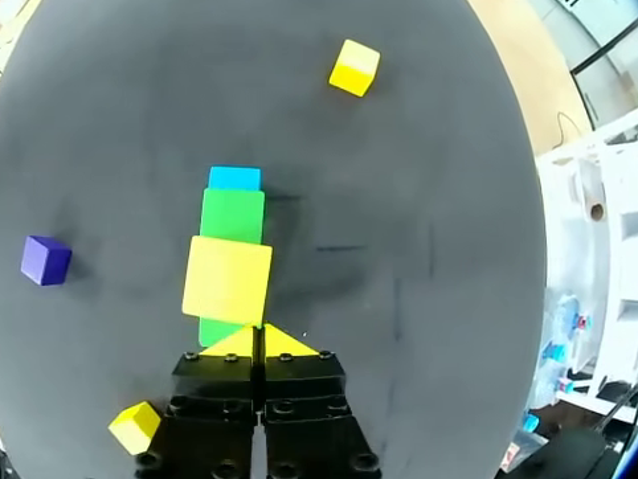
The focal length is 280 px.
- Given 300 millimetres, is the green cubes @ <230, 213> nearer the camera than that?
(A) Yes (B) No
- A
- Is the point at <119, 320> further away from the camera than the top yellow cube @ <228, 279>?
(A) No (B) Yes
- B
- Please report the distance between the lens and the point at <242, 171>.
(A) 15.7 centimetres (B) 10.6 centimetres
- A
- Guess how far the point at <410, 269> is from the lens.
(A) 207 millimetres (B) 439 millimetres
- A
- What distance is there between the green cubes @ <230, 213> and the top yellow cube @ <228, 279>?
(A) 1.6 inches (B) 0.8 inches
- A
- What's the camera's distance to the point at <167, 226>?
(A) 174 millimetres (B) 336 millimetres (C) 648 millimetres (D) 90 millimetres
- A
